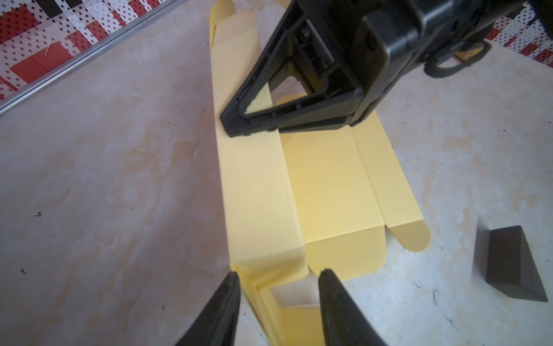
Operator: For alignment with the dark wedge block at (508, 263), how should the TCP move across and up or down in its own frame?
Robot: 22.9 cm right, 7.7 cm down
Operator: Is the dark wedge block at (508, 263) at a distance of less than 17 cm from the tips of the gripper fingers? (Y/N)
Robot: N
